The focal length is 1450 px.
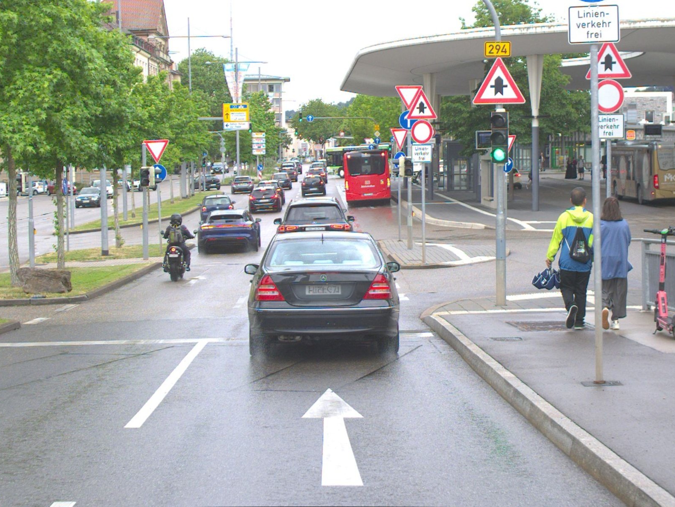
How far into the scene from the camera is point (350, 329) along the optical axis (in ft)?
49.3

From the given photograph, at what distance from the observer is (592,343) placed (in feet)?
51.9

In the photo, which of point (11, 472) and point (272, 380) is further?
point (272, 380)

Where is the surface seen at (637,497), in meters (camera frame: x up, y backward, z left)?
(-1.29, -7.75, -1.60)

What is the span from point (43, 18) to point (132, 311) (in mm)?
7838

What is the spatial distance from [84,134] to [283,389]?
18.6 metres

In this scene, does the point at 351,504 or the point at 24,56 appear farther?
the point at 24,56

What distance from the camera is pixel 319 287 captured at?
1510cm

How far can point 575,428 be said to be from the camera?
998cm

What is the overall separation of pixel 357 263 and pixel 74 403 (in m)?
4.24

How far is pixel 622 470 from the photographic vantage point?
325 inches

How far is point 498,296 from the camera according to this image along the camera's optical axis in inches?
994

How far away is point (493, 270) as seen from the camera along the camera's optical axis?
33.1 meters

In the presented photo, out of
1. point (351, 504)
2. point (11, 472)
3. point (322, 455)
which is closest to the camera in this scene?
point (351, 504)

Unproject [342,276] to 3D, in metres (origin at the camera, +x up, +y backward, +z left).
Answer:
(-0.24, -15.12, -0.05)

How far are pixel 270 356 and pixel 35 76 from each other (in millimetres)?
15227

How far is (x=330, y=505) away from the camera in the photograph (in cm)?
794

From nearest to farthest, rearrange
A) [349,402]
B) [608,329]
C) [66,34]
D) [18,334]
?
[349,402], [608,329], [18,334], [66,34]

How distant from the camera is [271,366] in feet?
50.4

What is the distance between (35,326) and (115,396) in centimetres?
910

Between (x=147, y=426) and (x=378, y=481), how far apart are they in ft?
9.33

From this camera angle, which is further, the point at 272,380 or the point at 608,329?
the point at 608,329

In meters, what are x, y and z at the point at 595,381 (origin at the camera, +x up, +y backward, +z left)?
(-1.07, -12.24, -2.17)
